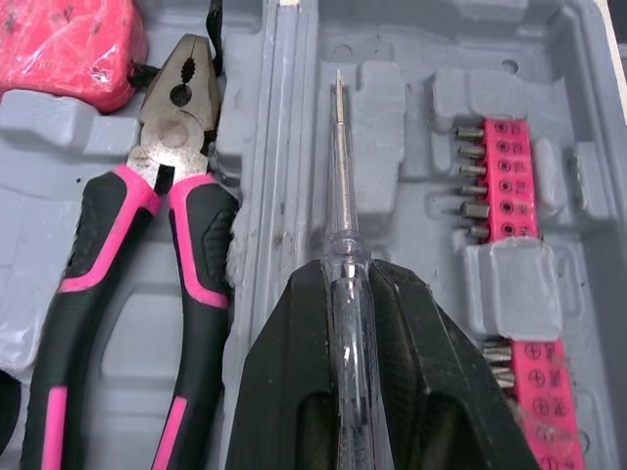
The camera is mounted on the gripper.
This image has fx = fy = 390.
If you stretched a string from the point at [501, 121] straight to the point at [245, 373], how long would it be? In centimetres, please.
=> around 12.2 cm
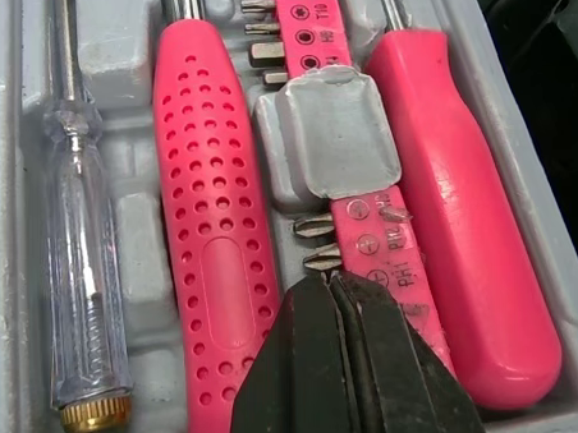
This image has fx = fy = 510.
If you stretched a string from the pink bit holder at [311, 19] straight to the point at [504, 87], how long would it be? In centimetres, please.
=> around 5.0 cm
